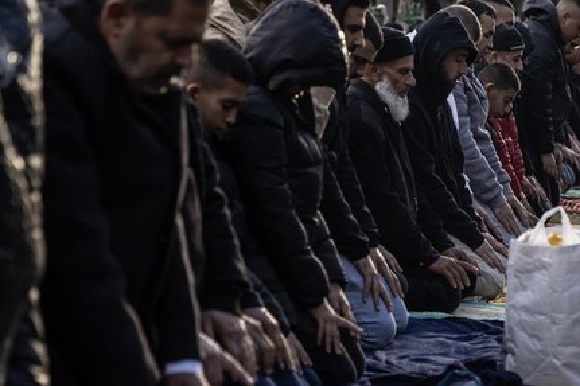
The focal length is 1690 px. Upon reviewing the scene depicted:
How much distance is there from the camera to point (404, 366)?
7710 millimetres

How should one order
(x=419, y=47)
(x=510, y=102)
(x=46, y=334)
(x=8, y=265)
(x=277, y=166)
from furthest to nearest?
(x=510, y=102), (x=419, y=47), (x=277, y=166), (x=46, y=334), (x=8, y=265)

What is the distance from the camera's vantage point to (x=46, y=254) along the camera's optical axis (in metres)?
4.13

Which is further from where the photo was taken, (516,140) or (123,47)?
(516,140)

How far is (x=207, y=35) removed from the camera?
675 cm

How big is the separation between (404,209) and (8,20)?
5625 millimetres

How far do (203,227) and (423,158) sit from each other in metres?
4.15

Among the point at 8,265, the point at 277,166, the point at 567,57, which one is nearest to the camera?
the point at 8,265

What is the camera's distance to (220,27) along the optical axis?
819cm

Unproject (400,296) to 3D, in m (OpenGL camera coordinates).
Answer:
(0.56, -0.53, -8.56)

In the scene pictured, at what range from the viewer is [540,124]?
13.0m

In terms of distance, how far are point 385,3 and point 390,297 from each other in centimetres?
1650

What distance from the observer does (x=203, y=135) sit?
6054 mm

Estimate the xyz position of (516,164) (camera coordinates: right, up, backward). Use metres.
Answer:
(1.63, 0.20, -12.18)

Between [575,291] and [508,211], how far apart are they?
3.80m

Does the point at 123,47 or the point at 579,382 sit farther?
the point at 579,382

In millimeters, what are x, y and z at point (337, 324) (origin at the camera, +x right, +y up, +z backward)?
(197, -553, -7083)

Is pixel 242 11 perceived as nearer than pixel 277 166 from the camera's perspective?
No

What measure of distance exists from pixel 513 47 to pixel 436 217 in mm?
2703

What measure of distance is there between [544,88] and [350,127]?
15.5 ft

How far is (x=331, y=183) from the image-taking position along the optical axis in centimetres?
779

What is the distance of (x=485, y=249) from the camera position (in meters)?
10.00

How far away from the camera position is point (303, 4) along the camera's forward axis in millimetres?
7001
